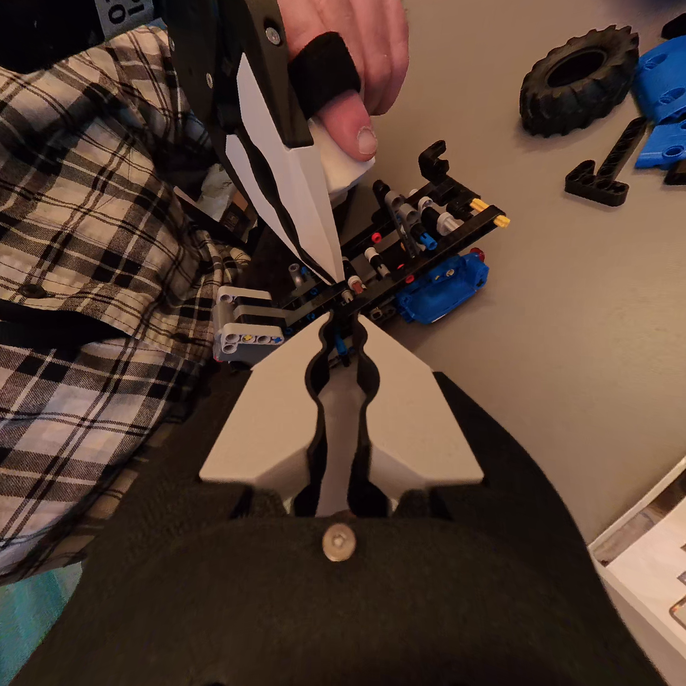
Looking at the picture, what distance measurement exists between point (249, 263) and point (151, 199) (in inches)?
3.61

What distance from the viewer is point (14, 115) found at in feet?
0.62

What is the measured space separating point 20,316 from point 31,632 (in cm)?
253.1

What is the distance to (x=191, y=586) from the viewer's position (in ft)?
0.14

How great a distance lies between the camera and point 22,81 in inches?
7.57

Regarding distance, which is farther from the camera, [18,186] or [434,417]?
[18,186]

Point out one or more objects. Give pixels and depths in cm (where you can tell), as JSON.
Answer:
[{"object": "lego chassis", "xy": [408, 259], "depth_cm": 15.6}, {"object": "black T-shaped beam", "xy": [605, 167], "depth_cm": 15.1}, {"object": "blue block", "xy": [438, 293], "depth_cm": 16.2}, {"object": "plaid shirt", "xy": [93, 222], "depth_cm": 21.0}, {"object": "black tyre", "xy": [579, 81]}]

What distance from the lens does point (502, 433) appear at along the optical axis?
0.243 ft

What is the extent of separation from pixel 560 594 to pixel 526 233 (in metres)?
0.18

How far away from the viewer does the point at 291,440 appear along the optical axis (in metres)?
0.07

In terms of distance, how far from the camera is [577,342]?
133 millimetres

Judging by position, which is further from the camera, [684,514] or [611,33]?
[611,33]

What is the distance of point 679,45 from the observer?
0.15 metres

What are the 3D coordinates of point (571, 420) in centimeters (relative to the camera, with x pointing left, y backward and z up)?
(-9.8, -12.3, -3.3)

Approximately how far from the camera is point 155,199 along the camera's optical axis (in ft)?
0.81

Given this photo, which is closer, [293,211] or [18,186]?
[293,211]

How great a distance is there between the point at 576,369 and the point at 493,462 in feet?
0.31

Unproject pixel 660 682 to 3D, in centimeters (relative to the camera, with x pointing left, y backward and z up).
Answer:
(-4.4, -4.0, -4.7)
